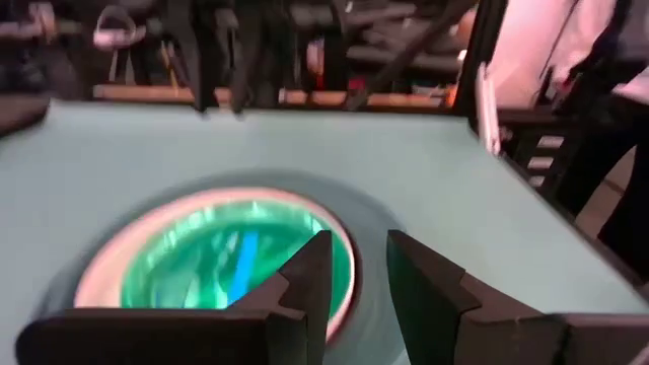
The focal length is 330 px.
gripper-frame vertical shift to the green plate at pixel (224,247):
Down: 8.7 cm.
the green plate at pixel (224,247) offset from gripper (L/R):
Left: 9.6 cm.
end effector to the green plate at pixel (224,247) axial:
14.2 cm.
